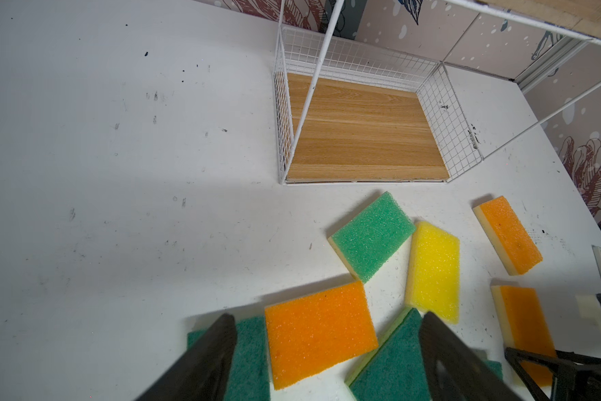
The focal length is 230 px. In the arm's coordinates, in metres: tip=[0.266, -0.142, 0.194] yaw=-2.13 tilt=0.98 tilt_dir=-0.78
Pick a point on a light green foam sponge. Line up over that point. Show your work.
Light green foam sponge: at (372, 236)
Spot straight below the gripper: (273, 321)
Error right in the picture ≈ 0.121 m
Error up in the picture ≈ 0.093 m
Picture right, in the arm's axes = (cos(yaw), sin(yaw)) = (cos(-2.13), sin(-2.13)) = (-0.531, -0.848)
Picture up, in the arm's axes = (-sin(yaw), cos(yaw)) = (0.848, -0.531)
Move = error right * picture right + error up * picture up = 0.121 * (-0.531, -0.848) + 0.093 * (0.848, -0.531) = (0.015, -0.152) m
Target = tip + move = (0.266, -0.142) + (0.015, -0.152) = (0.281, -0.294) m
Distance to move = sqrt(0.015^2 + (-0.152)^2) = 0.153 m
Lined up already (within 0.02 m)? 0.153 >= 0.02, so no
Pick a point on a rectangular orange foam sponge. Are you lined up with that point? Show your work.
Rectangular orange foam sponge: at (319, 327)
Spot straight below the gripper: (273, 321)
Error right in the picture ≈ 0.050 m
Error up in the picture ≈ -0.006 m
Picture right, in the arm's axes = (cos(yaw), sin(yaw)) = (cos(-2.13), sin(-2.13)) = (-0.531, -0.848)
Picture up, in the arm's axes = (-sin(yaw), cos(yaw)) = (0.848, -0.531)
Move = error right * picture right + error up * picture up = 0.050 * (-0.531, -0.848) + (-0.006) * (0.848, -0.531) = (-0.032, -0.039) m
Target = tip + move = (0.266, -0.142) + (-0.032, -0.039) = (0.234, -0.181) m
Distance to move = sqrt((-0.032)^2 + (-0.039)^2) = 0.050 m
Lined up (within 0.02 m)? 0.050 >= 0.02, so no
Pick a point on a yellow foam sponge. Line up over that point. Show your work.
Yellow foam sponge: at (433, 272)
Spot straight below the gripper: (273, 321)
Error right in the picture ≈ 0.211 m
Error up in the picture ≈ 0.053 m
Picture right, in the arm's axes = (cos(yaw), sin(yaw)) = (cos(-2.13), sin(-2.13)) = (-0.531, -0.848)
Picture up, in the arm's axes = (-sin(yaw), cos(yaw)) = (0.848, -0.531)
Move = error right * picture right + error up * picture up = 0.211 * (-0.531, -0.848) + 0.053 * (0.848, -0.531) = (-0.067, -0.207) m
Target = tip + move = (0.266, -0.142) + (-0.067, -0.207) = (0.199, -0.349) m
Distance to move = sqrt((-0.067)^2 + (-0.207)^2) = 0.218 m
Lined up already (within 0.02 m)? 0.218 >= 0.02, so no
